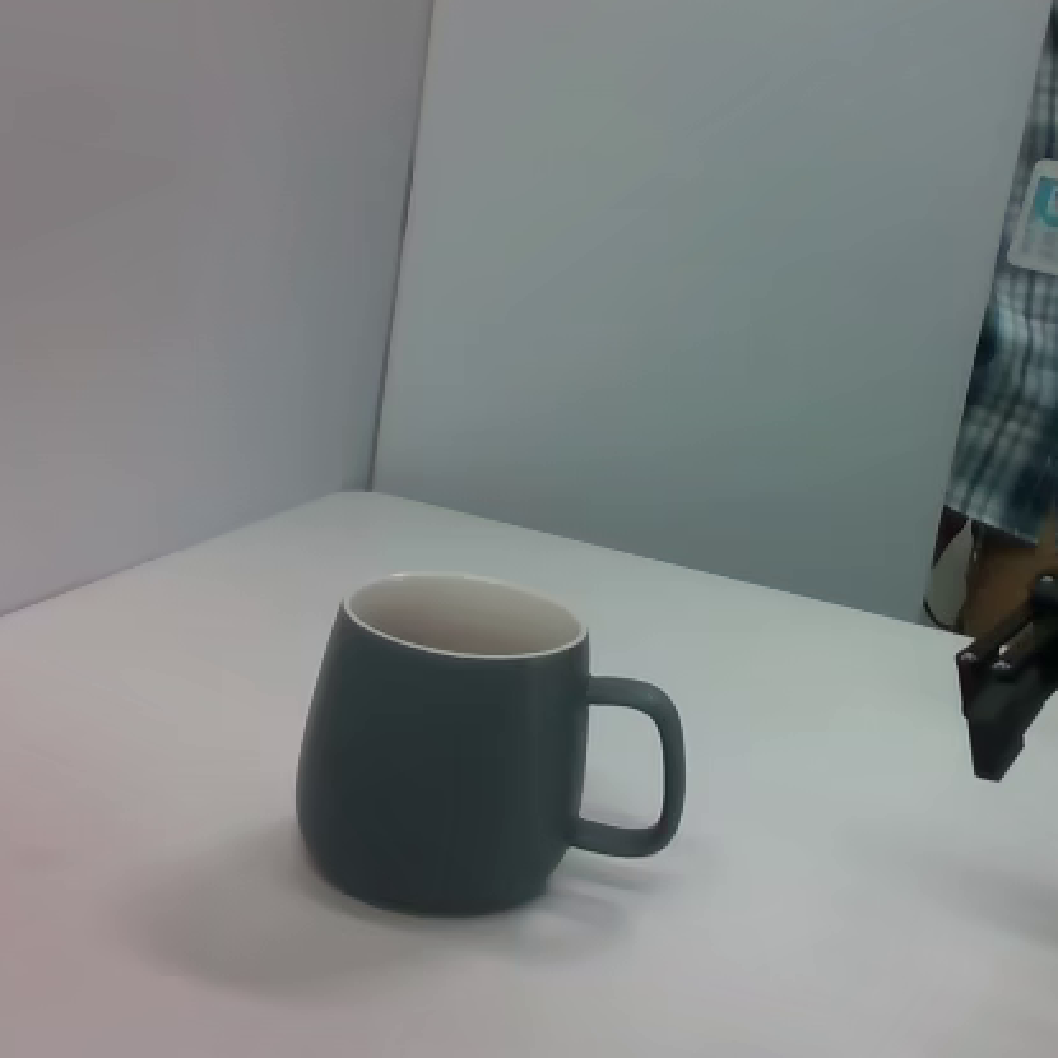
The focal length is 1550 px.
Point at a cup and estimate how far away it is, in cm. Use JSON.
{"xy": [439, 791], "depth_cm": 47.4}
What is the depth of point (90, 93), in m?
0.63
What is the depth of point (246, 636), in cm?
68.4
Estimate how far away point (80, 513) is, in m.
0.69
